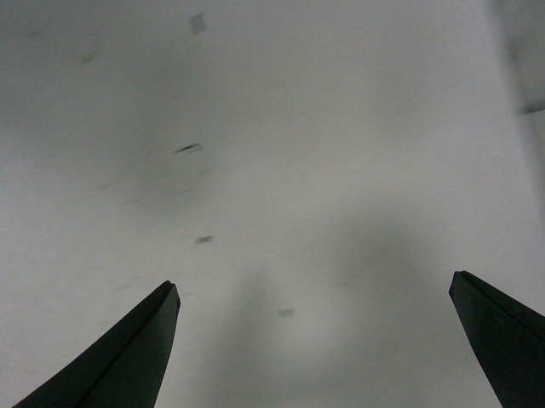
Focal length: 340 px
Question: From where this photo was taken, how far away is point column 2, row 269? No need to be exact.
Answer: 139 millimetres

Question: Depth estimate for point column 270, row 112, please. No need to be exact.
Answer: 178 millimetres

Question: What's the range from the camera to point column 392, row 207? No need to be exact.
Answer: 194 millimetres

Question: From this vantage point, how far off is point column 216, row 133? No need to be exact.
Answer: 168 millimetres

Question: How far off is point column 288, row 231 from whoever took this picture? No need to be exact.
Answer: 175 millimetres

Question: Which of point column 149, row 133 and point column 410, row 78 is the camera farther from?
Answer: point column 410, row 78

